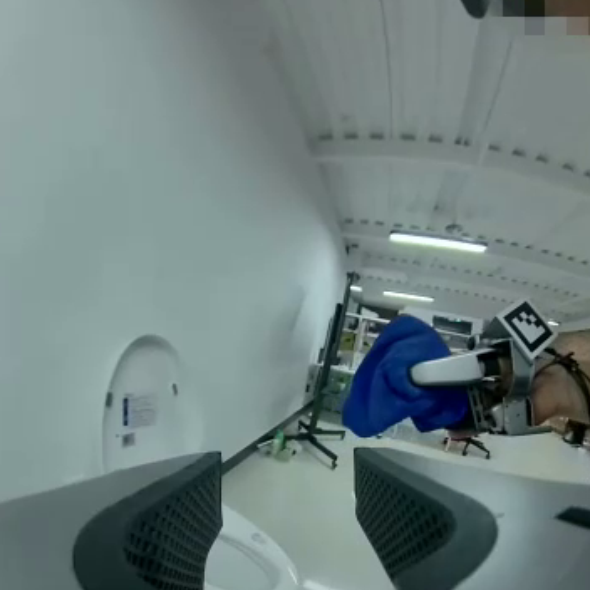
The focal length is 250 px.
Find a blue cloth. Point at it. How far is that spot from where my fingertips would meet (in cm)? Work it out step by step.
Where the fingertips would meet: pixel (308, 445), depth ≈ 11.0 cm
Blue cloth: pixel (399, 376), depth ≈ 24.1 cm
Ahead = object depth - fingertip depth = 24.1 - 11.0 = 13.1 cm
Right of the fingertips ≈ 10.1 cm
Down from the fingertips ≈ -0.6 cm
Distance = √(ahead² + right² + down²) = √(13.1² + 10.1² + (-0.6)²) = 16.6 cm
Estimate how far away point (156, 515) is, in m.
0.053
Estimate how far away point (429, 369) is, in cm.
23.3
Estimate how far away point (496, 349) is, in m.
0.220
